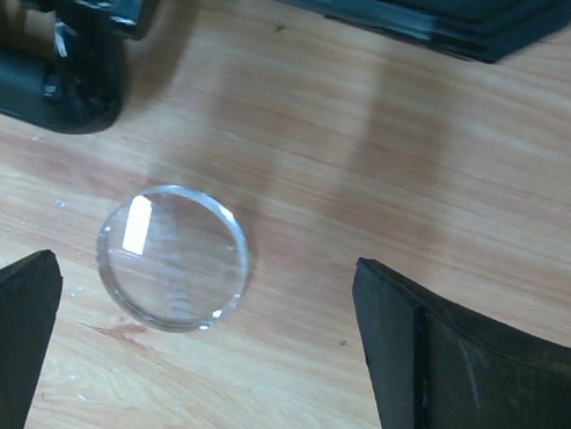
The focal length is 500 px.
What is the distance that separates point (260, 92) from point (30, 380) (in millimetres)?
110

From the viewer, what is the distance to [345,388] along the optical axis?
0.203 m

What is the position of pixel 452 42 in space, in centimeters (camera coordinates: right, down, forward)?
(3.4, -3.6, 10.8)

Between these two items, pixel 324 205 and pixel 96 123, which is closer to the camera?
pixel 96 123

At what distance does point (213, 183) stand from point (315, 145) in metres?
0.039

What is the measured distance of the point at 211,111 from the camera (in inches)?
6.64

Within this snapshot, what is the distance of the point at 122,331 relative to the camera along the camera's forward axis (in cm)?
20.3

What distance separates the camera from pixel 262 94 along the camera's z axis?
0.166 meters

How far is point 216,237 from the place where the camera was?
183mm

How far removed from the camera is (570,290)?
7.12 inches

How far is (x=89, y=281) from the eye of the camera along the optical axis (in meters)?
0.196

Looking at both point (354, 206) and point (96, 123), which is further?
point (354, 206)

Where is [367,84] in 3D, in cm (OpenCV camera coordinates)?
(2.6, -4.2, 16.2)

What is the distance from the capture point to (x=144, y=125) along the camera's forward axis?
6.78 inches

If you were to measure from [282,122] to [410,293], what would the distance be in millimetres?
80

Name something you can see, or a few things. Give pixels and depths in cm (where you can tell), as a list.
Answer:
- clear round disc (171,256)
- handle (75,67): 13.4 cm

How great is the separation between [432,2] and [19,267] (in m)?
0.115

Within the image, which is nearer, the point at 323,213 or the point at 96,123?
the point at 96,123
